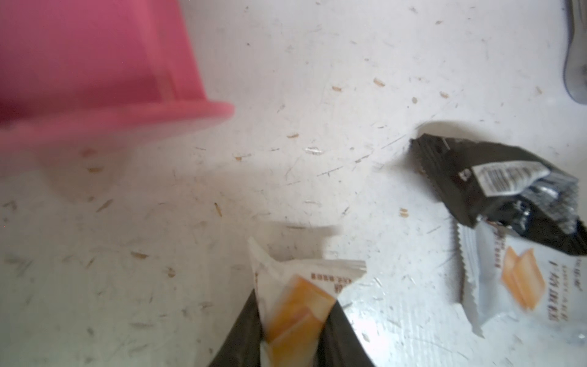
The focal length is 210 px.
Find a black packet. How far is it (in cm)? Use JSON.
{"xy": [494, 182], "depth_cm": 8.6}
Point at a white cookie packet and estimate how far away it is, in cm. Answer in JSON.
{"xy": [524, 279], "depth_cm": 10.6}
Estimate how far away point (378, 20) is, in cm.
11.7
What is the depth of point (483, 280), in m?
0.10
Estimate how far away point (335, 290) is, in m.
0.07
